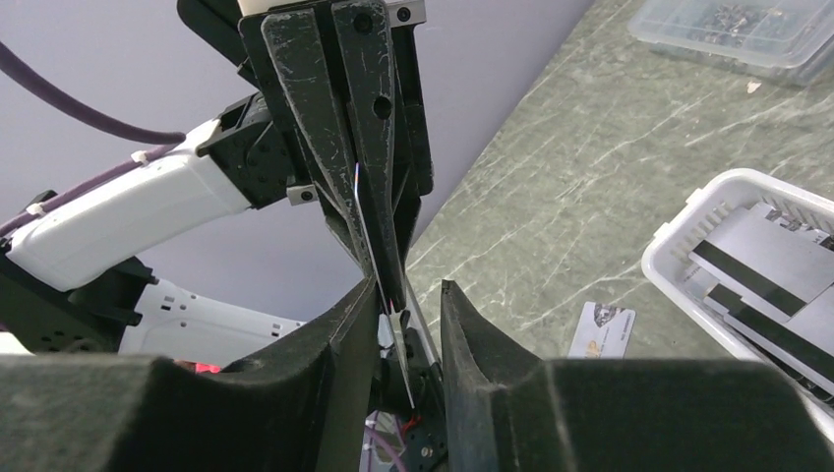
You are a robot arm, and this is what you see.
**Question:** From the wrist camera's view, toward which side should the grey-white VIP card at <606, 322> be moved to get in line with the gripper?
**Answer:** Left.

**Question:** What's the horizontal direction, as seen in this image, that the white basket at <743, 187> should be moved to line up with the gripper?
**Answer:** Left.

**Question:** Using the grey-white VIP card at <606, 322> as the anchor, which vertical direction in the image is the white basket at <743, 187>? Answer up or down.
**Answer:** Up.

